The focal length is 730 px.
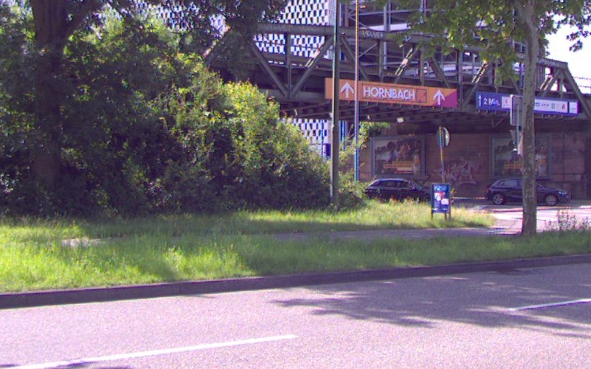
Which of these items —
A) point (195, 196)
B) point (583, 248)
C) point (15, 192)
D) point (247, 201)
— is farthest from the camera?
point (247, 201)

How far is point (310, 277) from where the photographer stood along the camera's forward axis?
10.9 metres

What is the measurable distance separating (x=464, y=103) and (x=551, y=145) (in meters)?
9.70

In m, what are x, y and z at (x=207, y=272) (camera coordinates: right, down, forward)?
(-1.25, 1.20, 10.26)

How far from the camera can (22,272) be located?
30.4 feet

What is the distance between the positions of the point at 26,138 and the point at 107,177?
10.7 ft

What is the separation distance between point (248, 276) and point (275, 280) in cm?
43

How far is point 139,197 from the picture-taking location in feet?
72.7

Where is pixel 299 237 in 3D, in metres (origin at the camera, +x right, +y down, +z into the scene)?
(0.07, 1.02, 14.79)

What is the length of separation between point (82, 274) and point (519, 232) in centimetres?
1028

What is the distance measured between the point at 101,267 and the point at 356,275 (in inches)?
151

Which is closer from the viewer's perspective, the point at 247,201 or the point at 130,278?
the point at 130,278

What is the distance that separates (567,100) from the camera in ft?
153

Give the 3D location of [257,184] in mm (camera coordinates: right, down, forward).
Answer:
(-1281, 9, 24102)

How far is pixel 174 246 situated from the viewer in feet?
37.6

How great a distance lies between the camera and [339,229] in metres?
18.5

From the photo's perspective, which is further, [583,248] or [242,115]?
[242,115]

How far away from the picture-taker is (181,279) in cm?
978

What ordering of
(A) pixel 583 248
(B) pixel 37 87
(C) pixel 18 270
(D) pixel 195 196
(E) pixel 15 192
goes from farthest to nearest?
(D) pixel 195 196
(E) pixel 15 192
(B) pixel 37 87
(A) pixel 583 248
(C) pixel 18 270

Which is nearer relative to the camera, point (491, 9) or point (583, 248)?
point (583, 248)

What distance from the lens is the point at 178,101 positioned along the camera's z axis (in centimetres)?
2551

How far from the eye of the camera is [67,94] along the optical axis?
19923 mm

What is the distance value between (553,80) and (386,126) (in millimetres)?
11636
